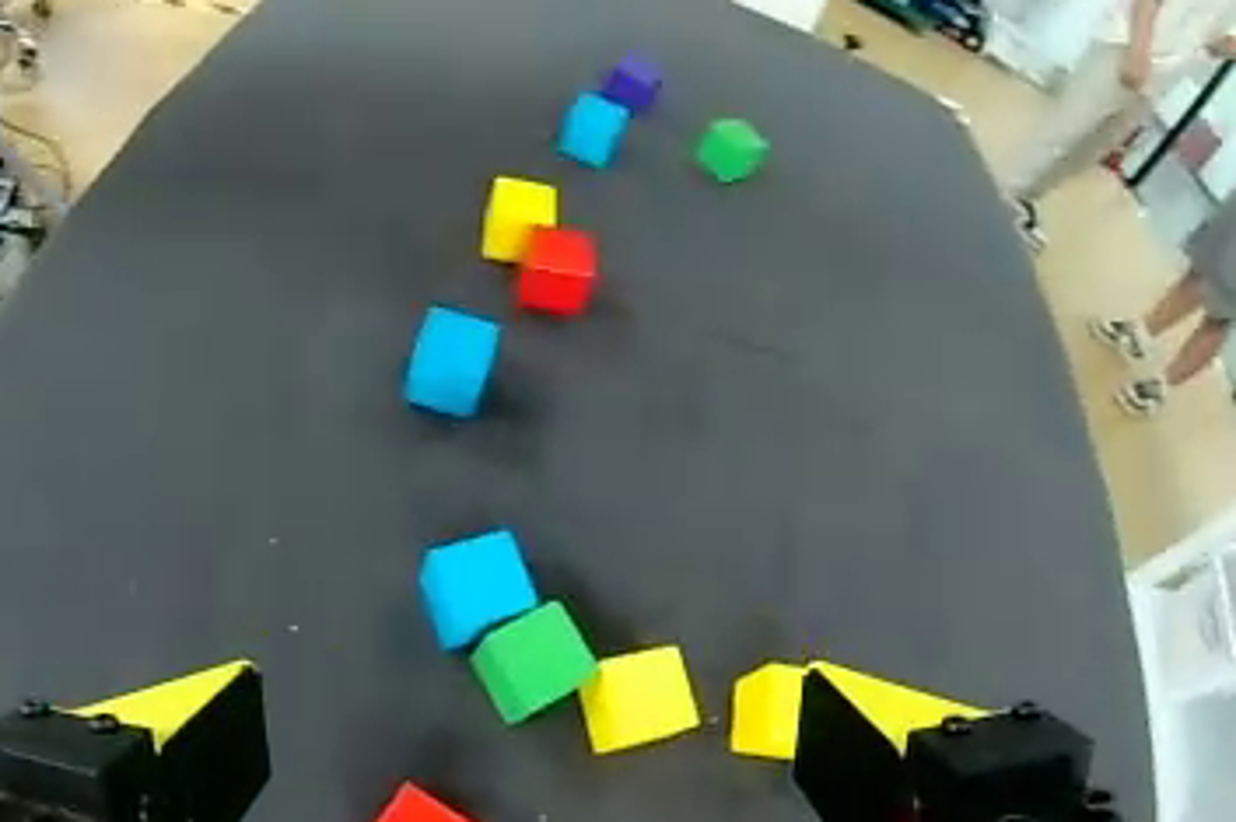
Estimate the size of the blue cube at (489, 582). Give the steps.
Physical size ≈ 3.6 cm
Opposite edges: (428, 607), (526, 568)
Apparent size = √((526 - 428)² + (607 - 568)²) = 105 px
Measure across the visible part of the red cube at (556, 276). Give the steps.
Physical size ≈ 4.2 cm
Opposite edges: (549, 314), (566, 228)
Apparent size = √((566 - 549)² + (314 - 228)²) = 88 px
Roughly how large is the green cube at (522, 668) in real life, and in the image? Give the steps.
Physical size ≈ 3.5 cm
Opposite edges: (488, 688), (579, 636)
Apparent size = √((579 - 488)² + (688 - 636)²) = 105 px
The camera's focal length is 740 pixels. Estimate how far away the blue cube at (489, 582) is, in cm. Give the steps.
Distance = focal length × physical size / apparent size = 740 × 3.6 / 105 = 25.4 cm
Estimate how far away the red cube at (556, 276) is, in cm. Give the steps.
Distance = focal length × physical size / apparent size = 740 × 4.2 / 88 = 35.3 cm
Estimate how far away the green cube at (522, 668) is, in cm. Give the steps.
Distance = focal length × physical size / apparent size = 740 × 3.5 / 105 = 24.7 cm
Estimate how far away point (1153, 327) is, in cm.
194.1
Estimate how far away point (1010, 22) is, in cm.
338.4
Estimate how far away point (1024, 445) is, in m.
0.416
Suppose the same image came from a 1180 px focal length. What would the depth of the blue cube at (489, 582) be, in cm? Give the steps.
Distance = focal length × physical size / apparent size = 1180 × 3.6 / 105 = 40.5 cm
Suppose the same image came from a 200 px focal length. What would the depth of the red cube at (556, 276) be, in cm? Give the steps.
Distance = focal length × physical size / apparent size = 200 × 4.2 / 88 = 9.5 cm
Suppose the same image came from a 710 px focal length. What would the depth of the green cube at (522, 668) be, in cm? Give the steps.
Distance = focal length × physical size / apparent size = 710 × 3.5 / 105 = 23.7 cm
